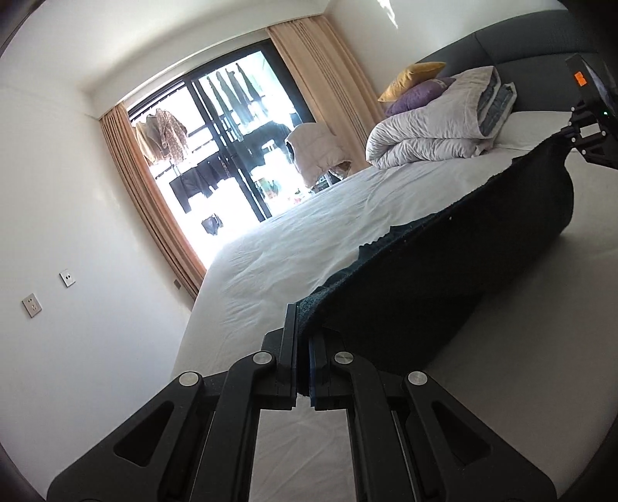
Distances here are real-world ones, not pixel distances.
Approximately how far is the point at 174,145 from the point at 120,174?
105.5cm

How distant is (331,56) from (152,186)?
254.8 centimetres

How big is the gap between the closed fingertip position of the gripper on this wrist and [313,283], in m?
0.512

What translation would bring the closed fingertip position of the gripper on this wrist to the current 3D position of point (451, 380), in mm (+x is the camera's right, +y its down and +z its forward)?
(191, 131, 99)

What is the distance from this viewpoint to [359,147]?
2.564 metres

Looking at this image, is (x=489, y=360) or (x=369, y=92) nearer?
(x=489, y=360)

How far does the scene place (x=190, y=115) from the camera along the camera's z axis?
2793 millimetres

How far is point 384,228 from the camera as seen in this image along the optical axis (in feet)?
2.429

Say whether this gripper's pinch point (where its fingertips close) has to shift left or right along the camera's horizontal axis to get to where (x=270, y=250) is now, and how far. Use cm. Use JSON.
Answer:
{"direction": "left", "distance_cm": 14.0}

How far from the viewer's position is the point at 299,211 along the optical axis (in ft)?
5.020

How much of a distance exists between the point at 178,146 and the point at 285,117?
1519mm

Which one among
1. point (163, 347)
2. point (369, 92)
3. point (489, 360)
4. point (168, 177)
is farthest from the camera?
point (168, 177)

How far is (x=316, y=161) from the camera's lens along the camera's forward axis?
2343 mm

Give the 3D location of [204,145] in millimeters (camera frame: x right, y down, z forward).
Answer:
(-1413, -1540, 3066)

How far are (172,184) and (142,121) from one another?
118.4 centimetres

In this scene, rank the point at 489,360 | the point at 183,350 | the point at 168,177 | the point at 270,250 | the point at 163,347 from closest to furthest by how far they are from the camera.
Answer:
1. the point at 489,360
2. the point at 183,350
3. the point at 270,250
4. the point at 163,347
5. the point at 168,177

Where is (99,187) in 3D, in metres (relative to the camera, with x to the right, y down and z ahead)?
(-1.746, -0.551, 1.477)

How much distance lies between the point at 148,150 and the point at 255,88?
1.681 m

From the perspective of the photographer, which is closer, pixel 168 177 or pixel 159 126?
pixel 159 126

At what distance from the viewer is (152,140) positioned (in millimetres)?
2581

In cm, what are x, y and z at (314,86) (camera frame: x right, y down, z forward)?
(14.9, -188.1, 229.7)

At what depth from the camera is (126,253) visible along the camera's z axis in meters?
1.588

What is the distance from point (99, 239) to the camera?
1280 mm

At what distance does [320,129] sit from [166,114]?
86.01 inches

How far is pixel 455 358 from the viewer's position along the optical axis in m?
0.252

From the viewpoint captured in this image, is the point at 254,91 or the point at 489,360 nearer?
the point at 489,360

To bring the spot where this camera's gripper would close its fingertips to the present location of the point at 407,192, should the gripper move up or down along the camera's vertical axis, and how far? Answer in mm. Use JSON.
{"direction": "up", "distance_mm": 277}
